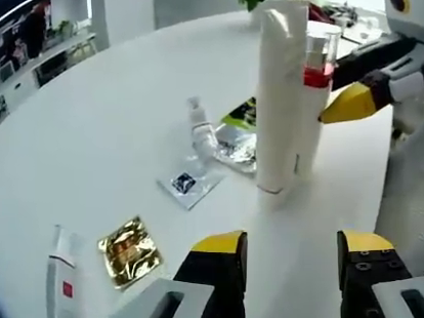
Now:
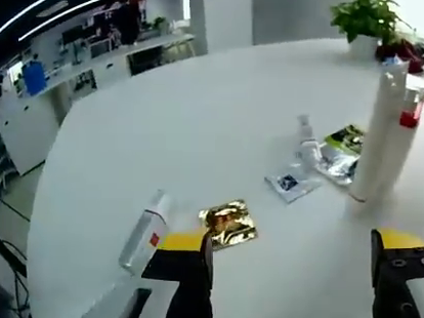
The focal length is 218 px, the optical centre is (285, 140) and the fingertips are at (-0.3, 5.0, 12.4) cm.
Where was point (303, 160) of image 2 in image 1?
[198, 151]
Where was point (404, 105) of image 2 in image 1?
[307, 58]
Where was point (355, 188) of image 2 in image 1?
[262, 178]
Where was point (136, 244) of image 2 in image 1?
[53, 300]
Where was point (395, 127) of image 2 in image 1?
[300, 89]
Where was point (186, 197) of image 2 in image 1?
[84, 227]
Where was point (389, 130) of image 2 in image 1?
[292, 94]
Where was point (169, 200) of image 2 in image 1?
[68, 237]
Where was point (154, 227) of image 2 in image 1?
[61, 274]
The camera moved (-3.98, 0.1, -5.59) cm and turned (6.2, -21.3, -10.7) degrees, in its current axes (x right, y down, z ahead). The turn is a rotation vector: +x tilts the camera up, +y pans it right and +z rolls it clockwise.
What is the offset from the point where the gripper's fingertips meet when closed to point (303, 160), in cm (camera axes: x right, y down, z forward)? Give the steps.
In image 1: (198, 151)
Lens distortion: too large to triangulate
Depth by eye ~ 34.2 cm
Right of the camera = (x - centre x) * depth / focal length = (303 - 285) * 34.2 / 218 = 2.8 cm
Down from the camera = (y - centre y) * depth / focal length = (160 - 140) * 34.2 / 218 = 3.1 cm
Offset = (right, down, depth) - fingertips = (2.8, 3.1, 34.2) - (-0.3, 5.0, 12.4) = (3.1, -1.9, 21.8) cm
Between the fingers? no
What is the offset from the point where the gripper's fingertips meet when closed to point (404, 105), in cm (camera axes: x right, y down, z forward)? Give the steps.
In image 1: (307, 58)
Lens distortion: too large to triangulate
Depth by eye ~ 20.1 cm
Right of the camera ~ 12.4 cm
Down from the camera ~ -3.7 cm
Offset = (right, down, depth) - fingertips = (12.4, -3.7, 20.1) - (-0.3, 5.0, 12.4) = (12.7, -8.7, 7.7) cm
Between the fingers? no
